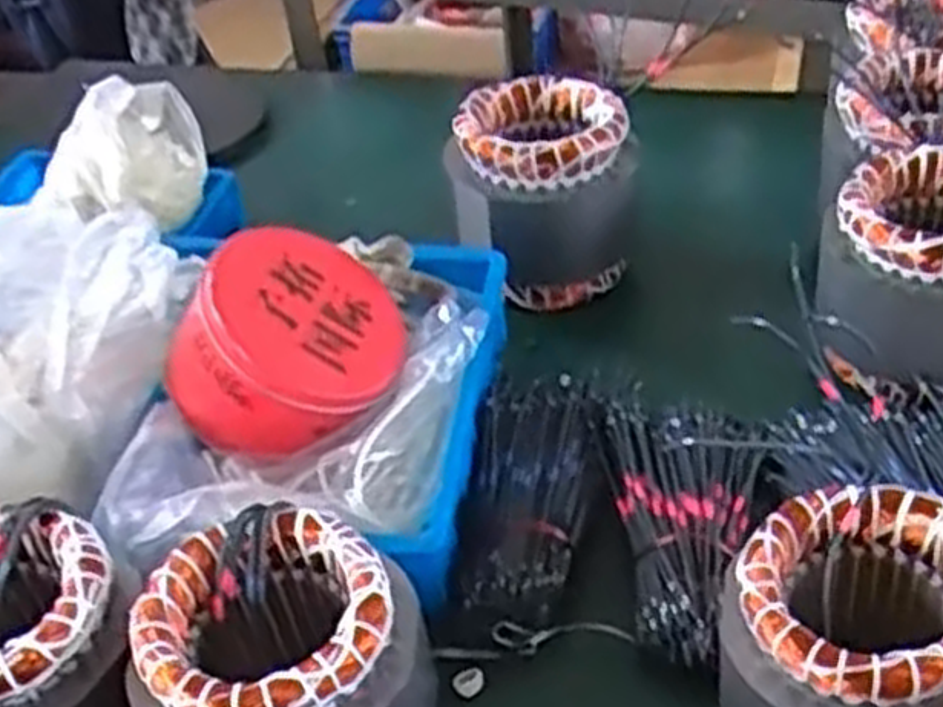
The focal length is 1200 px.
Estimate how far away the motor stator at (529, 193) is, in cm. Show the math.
Opposite edges: (540, 74), (540, 312)
Actual span ≈ 19.1 cm
Span in the image = 312 − 74 = 238 px
Depth = focal length × actual span ÷ span in the image = 1200 × 19.1 ÷ 238 = 96.3 cm
